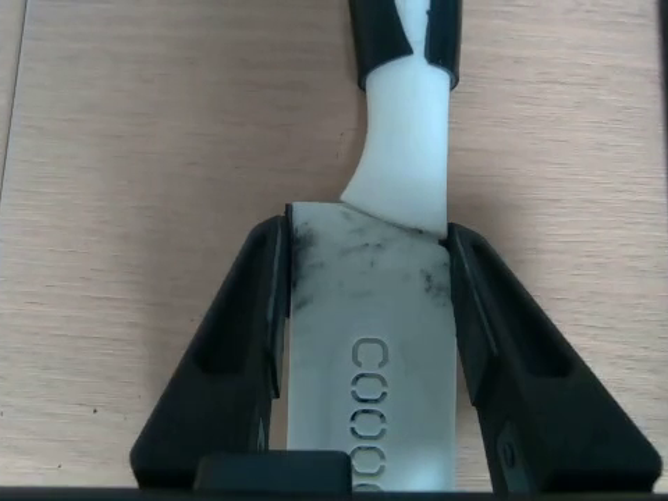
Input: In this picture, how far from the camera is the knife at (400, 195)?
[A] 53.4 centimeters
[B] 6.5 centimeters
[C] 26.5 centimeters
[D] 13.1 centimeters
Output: D
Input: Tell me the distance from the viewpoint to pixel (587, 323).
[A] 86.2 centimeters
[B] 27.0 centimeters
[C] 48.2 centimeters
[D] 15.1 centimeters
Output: D
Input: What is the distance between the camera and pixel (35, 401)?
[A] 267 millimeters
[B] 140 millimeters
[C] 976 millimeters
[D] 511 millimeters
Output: B
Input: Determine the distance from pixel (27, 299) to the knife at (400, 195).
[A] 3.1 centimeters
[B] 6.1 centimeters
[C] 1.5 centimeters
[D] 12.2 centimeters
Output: D
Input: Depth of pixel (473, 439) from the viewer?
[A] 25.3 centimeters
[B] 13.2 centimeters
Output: B
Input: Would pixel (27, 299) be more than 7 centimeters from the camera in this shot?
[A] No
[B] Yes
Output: B
